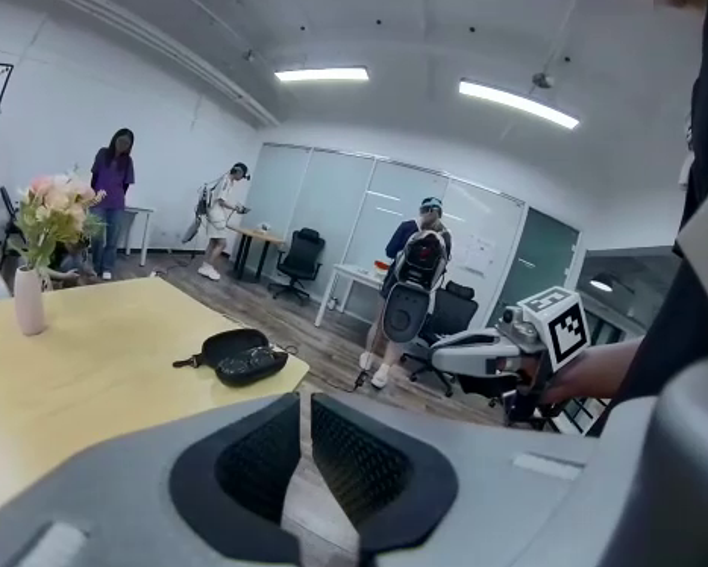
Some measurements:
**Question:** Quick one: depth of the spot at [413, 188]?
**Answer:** ~3.22m

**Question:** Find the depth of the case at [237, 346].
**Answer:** ~0.45m

